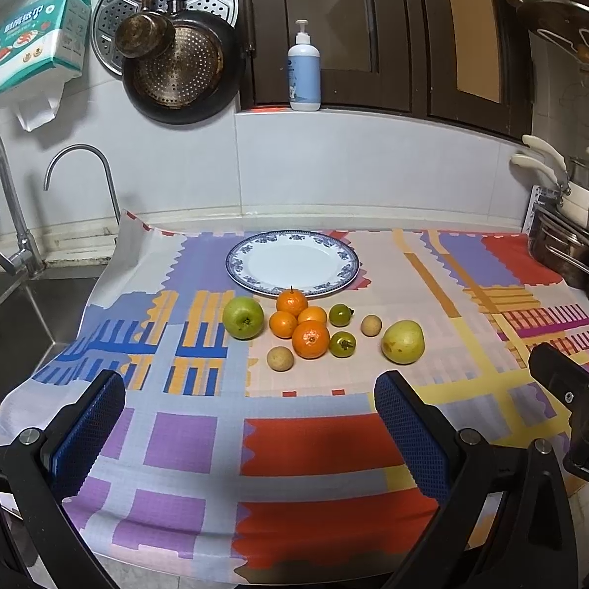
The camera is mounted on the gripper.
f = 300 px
Question: Which way, right or left in the image, would the large green apple located at (x=243, y=315) be shoved if the yellow-green fruit located at (x=402, y=342) were pushed straight into it?
Answer: left

Question: If a hook dragged the yellow-green fruit located at (x=402, y=342) horizontally until it reached the nearer side edge of the picture, would it move right or left?
Answer: right

